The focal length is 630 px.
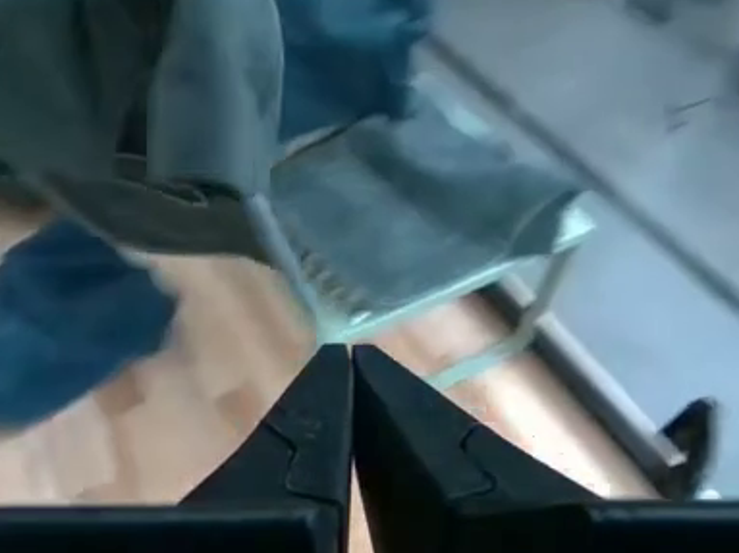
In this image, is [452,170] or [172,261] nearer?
[452,170]

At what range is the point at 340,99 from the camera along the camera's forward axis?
452 mm

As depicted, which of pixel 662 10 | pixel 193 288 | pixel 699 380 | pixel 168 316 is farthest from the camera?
pixel 662 10

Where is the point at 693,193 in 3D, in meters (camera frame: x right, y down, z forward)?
(1.072, -0.279, 2.209)

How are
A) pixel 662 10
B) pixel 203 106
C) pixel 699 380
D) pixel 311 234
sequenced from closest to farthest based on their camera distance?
pixel 203 106
pixel 311 234
pixel 699 380
pixel 662 10

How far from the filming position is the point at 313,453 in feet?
0.220

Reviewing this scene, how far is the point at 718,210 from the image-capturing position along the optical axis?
2.167 meters

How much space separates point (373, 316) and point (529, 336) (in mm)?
239

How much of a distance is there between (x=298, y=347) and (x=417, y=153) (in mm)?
218

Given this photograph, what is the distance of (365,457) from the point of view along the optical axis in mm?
89

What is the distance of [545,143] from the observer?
89.27 inches

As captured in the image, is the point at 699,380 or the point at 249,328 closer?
the point at 249,328

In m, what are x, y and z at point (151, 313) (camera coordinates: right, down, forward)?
(-0.182, 0.030, 0.505)

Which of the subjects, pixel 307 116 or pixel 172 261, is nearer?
pixel 307 116

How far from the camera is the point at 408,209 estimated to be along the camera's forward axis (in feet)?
1.348

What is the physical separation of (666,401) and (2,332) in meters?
1.571

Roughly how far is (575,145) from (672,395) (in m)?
1.000

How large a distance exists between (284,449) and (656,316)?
1918mm

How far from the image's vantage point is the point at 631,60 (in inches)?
107.88

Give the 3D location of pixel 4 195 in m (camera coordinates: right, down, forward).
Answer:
(-0.379, -0.084, 0.609)

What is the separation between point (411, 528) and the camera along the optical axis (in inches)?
2.79

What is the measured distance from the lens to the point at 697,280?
1938 mm

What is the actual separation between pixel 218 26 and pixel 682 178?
2352 millimetres
